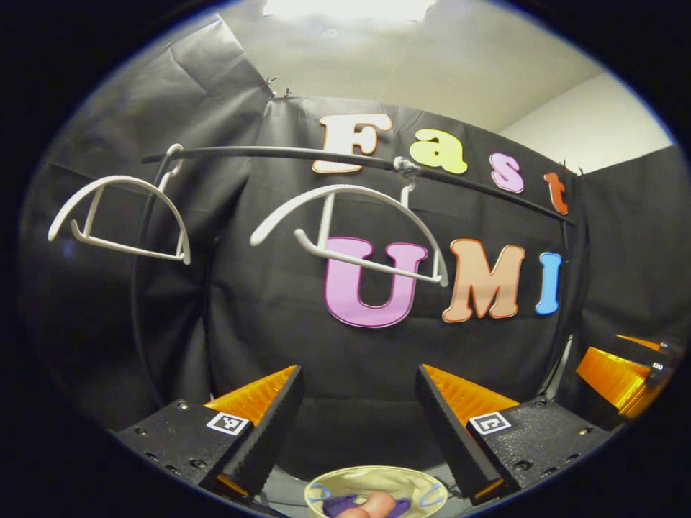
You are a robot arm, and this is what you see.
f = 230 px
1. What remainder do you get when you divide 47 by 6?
Dividing 47 by 6 leaves a remainder of 5.
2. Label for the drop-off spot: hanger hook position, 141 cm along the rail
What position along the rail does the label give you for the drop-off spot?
141 cm
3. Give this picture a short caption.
Gripper facing white hangers and colourful letters
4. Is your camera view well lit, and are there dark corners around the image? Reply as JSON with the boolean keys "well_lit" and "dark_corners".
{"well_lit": true, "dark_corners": true}
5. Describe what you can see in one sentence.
A fisheye view past two black and orange gripper fingers shows white hangers on a dark rail, colourful letters on a black backdrop, and a pale container holding purple and pinkish items at the bottom.
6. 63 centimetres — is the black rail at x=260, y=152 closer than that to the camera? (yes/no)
Yes.
